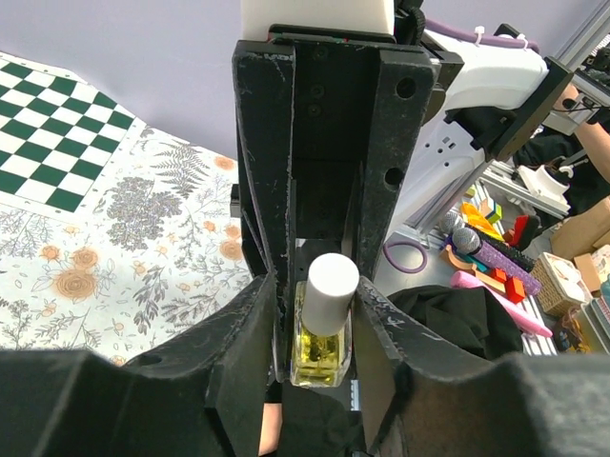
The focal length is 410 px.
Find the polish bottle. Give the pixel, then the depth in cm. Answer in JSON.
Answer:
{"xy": [323, 345], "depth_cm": 14.6}

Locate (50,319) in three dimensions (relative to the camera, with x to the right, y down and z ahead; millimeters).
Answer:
(-284, 102, 461)

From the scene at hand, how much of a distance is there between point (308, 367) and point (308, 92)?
104 mm

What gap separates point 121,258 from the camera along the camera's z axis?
552 mm

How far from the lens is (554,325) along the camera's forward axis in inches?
93.20

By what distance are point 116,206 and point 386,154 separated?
21.60 inches

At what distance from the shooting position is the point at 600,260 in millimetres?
2620

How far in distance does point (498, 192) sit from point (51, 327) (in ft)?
4.01

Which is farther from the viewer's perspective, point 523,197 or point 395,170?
point 523,197

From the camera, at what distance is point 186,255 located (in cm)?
60.0

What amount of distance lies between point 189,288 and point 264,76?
1.528ft

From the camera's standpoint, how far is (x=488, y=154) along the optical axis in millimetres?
479

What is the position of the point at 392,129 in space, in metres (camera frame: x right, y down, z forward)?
(0.032, -0.037, 0.152)

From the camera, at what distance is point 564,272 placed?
2.56 metres

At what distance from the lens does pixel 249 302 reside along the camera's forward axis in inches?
4.38

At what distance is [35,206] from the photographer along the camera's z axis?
55.2 cm

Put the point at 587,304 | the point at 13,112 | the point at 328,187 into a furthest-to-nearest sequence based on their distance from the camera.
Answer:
1. the point at 587,304
2. the point at 13,112
3. the point at 328,187

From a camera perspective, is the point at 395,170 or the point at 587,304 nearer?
the point at 395,170
